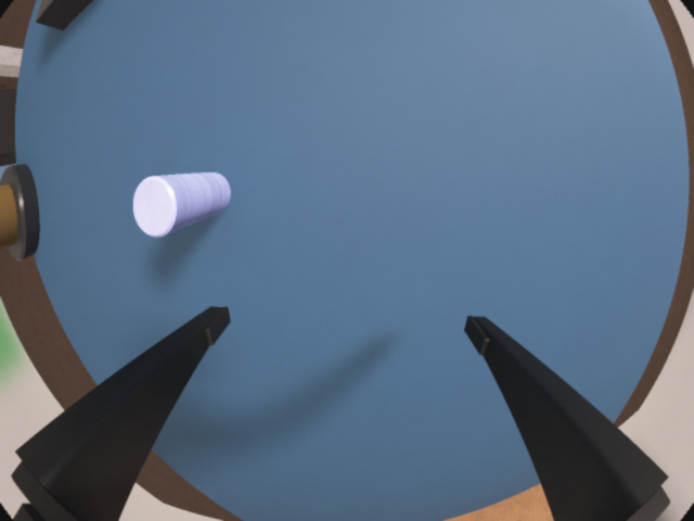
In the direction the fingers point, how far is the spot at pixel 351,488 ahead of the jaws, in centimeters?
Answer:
about 3.6 centimeters
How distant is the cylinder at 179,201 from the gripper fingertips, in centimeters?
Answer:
about 7.4 centimeters
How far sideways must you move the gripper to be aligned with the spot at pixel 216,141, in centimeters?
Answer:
6.3 centimeters left
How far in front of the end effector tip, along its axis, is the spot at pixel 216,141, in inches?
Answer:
about 1.2 inches
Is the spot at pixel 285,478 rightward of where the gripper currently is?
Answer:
no
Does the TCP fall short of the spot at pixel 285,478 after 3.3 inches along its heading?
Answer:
no
